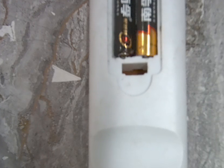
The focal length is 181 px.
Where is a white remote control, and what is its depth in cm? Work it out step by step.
Pixel: (137, 139)
Edges: (89, 105), (186, 105)
Apparent span = 186 - 89 = 97 px
Physical span ≈ 4.6 cm
Distance from the camera = focal length × physical span / apparent span = 181 × 4.6 / 97 = 8.6 cm
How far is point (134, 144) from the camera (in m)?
0.082
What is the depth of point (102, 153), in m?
0.085
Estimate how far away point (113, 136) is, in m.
0.084
